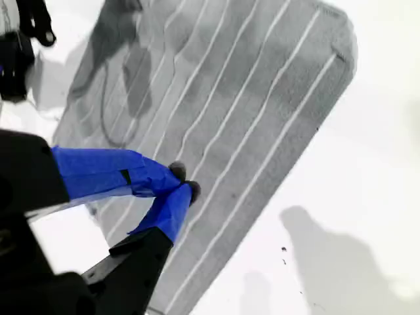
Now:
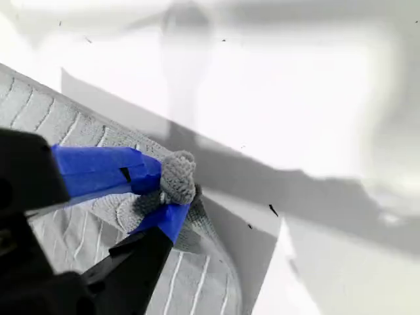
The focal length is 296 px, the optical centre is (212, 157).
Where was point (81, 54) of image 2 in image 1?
out of view
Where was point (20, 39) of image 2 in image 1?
out of view
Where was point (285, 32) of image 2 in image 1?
out of view
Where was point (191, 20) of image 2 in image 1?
out of view
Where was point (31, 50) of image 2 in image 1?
out of view
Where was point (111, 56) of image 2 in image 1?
out of view
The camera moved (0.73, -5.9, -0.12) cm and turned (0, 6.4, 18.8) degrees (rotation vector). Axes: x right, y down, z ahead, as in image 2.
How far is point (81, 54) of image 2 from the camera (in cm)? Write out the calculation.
Same point in image 1: out of view, so can't triangulate
Depth by eye ≈ 20.7 cm
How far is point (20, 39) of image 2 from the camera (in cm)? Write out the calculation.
Same point in image 1: out of view, so can't triangulate
Depth by eye ≈ 23.1 cm
